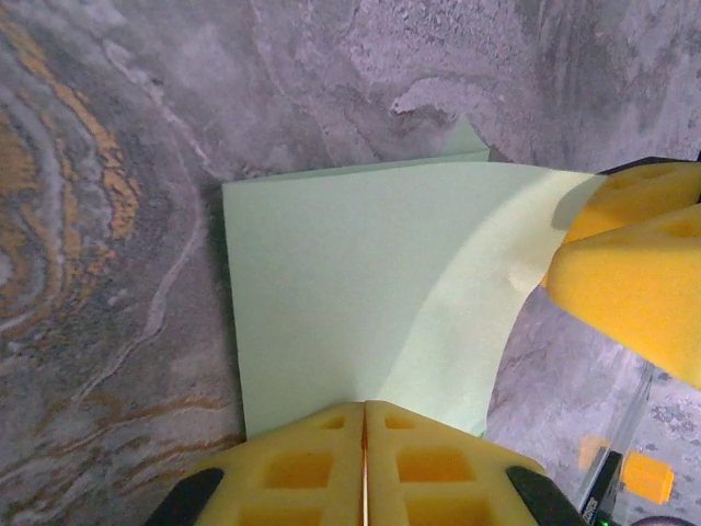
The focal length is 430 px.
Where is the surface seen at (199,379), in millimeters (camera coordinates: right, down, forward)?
(-25, 18, 68)

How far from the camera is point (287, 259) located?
0.073 metres

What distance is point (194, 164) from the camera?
2.40 inches

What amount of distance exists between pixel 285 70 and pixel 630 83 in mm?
240

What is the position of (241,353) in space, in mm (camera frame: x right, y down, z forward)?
(-19, 15, 71)

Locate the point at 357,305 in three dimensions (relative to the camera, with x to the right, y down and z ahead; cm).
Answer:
(0.0, 0.8, 8.6)

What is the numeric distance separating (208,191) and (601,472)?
1.516 ft

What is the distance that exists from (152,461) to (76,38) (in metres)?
0.057

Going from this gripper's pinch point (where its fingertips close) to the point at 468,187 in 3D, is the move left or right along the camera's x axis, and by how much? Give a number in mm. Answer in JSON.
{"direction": "right", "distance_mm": 26}

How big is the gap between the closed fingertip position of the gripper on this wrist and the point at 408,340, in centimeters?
2.2

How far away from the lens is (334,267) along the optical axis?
0.262 ft

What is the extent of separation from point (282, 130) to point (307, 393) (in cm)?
4.8

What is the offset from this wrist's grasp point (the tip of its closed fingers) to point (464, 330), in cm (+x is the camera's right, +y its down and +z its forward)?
(2.9, -1.7, 2.6)

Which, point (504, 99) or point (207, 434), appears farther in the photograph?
point (504, 99)

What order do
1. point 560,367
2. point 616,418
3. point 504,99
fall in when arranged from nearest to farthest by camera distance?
point 504,99 < point 560,367 < point 616,418

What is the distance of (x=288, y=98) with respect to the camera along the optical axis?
0.232 feet

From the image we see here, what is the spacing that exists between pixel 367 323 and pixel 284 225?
0.097 ft

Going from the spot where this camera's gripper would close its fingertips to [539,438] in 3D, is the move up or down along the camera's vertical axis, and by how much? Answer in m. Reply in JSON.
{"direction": "down", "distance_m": 0.055}

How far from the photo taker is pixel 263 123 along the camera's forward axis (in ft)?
0.223

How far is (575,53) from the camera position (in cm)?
16.4

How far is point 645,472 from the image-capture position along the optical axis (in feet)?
1.560

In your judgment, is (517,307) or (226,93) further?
(517,307)

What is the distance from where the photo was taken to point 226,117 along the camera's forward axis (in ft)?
0.208

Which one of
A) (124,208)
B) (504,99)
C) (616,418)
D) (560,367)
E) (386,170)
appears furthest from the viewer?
(616,418)

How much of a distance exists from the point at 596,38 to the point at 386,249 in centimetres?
16.0

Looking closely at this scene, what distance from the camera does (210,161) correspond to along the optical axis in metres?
0.063

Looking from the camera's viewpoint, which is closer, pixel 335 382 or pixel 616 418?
pixel 335 382
